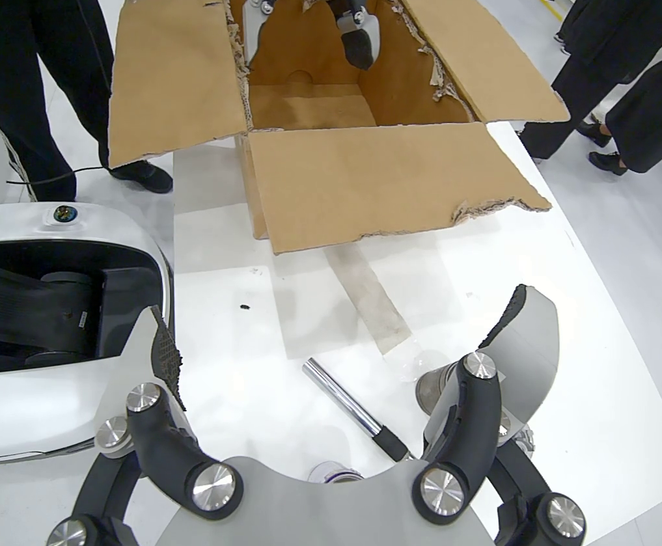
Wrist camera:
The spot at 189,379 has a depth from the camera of 13 inches.
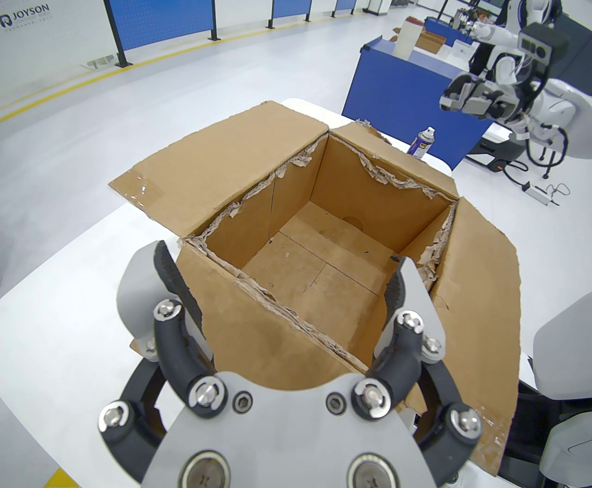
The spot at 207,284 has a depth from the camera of 8 inches.
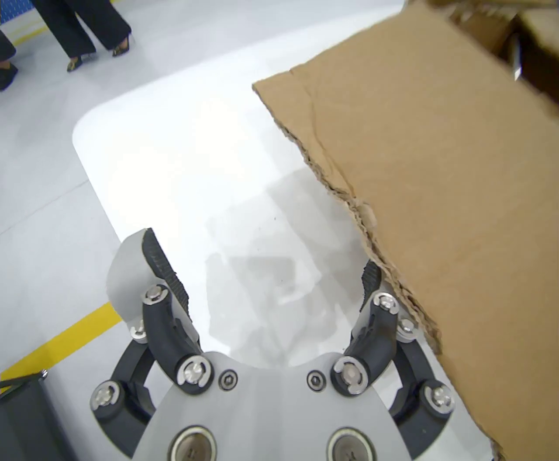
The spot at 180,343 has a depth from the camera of 3 inches.
